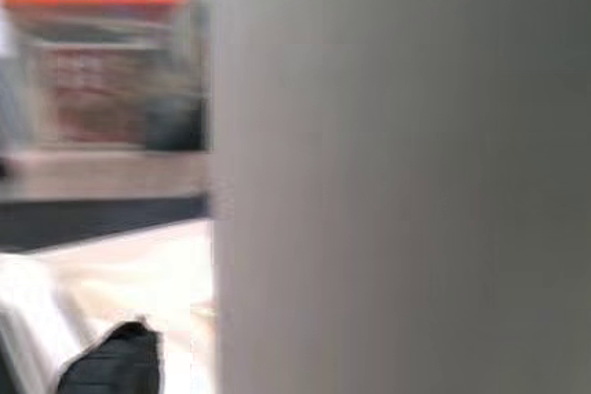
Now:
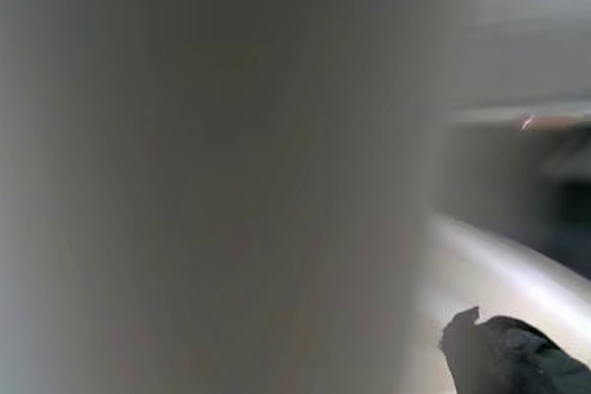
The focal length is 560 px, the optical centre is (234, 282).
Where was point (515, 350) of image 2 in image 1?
on the gripper
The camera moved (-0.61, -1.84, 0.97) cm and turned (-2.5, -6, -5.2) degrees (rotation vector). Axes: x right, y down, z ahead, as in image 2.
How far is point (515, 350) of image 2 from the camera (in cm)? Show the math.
Same point in image 1: it moves with the camera, so can't triangulate
Estimated depth ~ 8.5 cm
